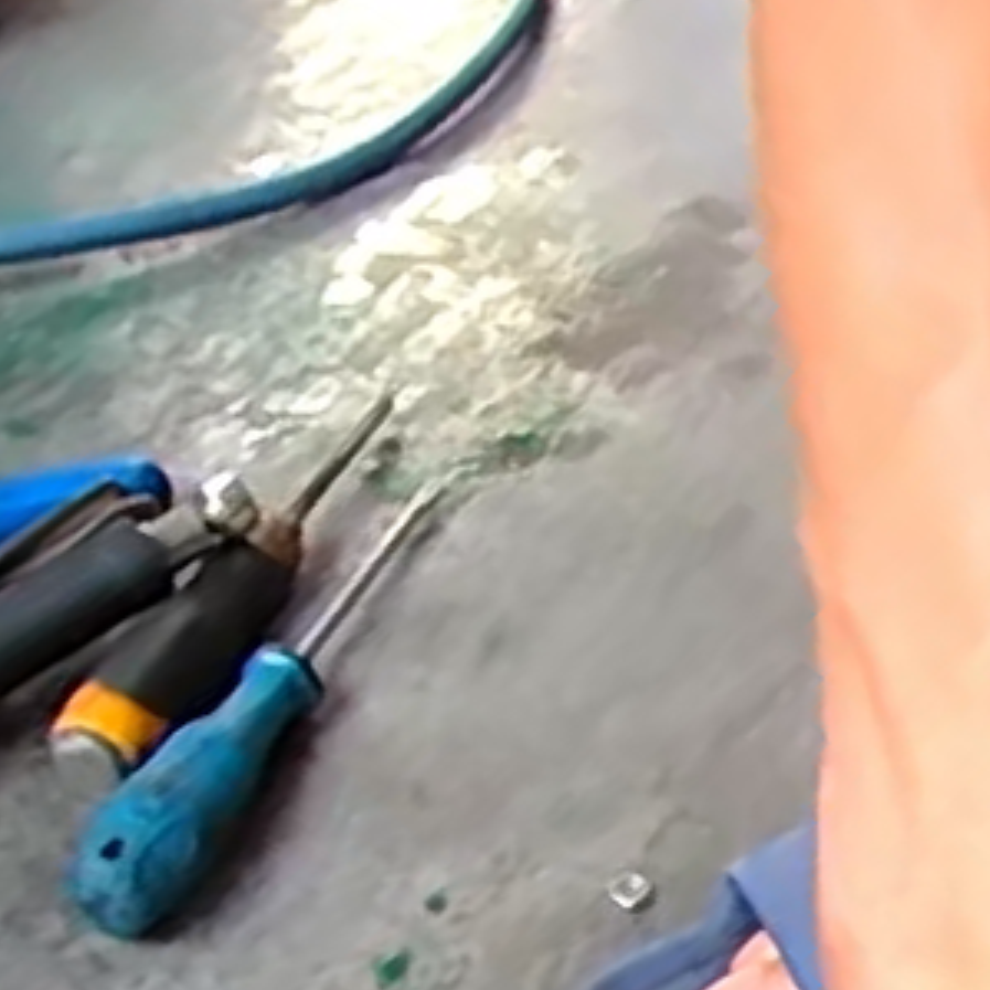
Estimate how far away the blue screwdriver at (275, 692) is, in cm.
50.7
